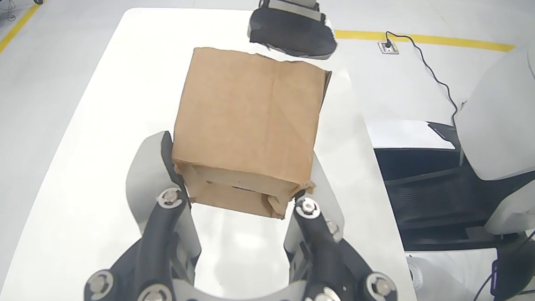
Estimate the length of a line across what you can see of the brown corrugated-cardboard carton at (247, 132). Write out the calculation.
Actual span: about 7.0 cm
Endpoints: (176, 118), (313, 145)
Span in pixels = sqrt((313 - 176)^2 + (145 - 118)^2) = 140 px
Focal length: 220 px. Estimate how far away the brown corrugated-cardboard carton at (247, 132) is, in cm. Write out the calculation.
Depth = focal length * actual span / span in pixels = 220 * 7.0 / 140 = 11.0 cm
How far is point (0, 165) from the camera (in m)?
1.07
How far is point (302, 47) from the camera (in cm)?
17.4
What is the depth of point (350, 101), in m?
0.48
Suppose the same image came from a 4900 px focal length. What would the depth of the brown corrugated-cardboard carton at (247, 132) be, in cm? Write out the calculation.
Depth = focal length * actual span / span in pixels = 4900 * 7.0 / 140 = 245.0 cm
